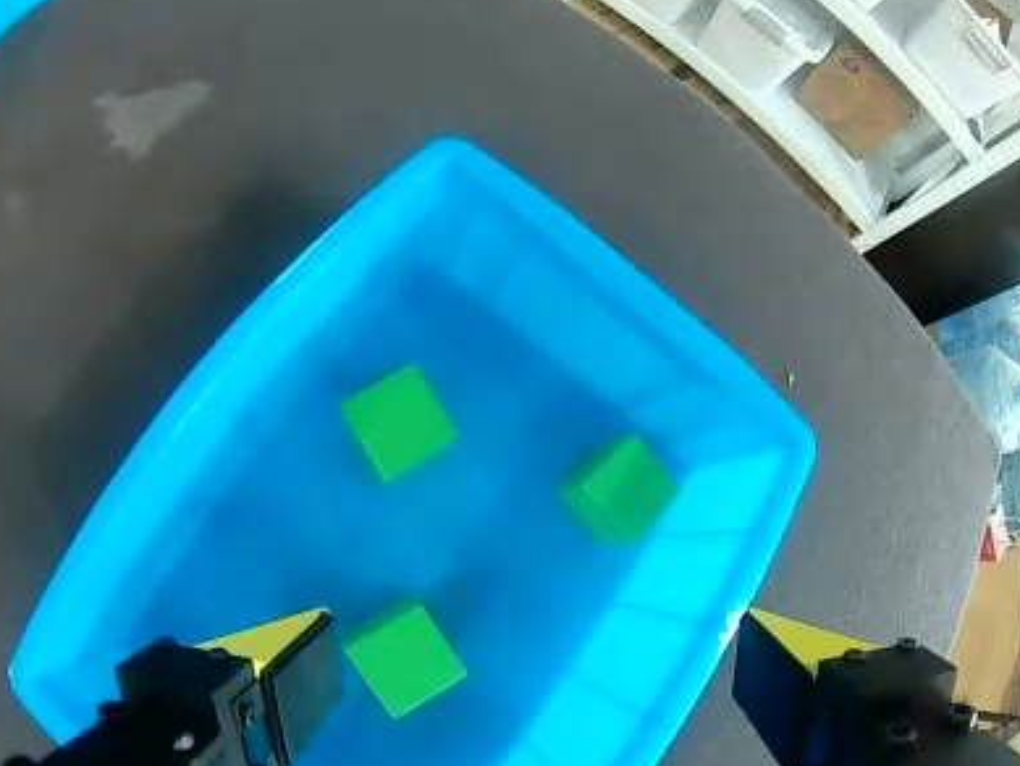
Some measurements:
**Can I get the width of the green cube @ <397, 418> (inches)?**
~1.1 inches

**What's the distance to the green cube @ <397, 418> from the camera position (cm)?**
~17.3 centimetres

